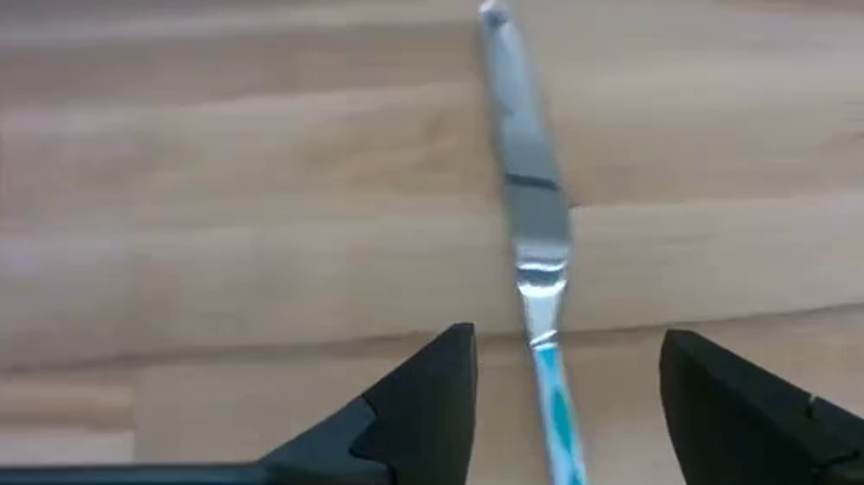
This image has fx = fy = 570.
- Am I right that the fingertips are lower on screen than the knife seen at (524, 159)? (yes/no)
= Yes
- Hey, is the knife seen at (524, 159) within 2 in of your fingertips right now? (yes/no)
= No
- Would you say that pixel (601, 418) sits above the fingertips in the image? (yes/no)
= No
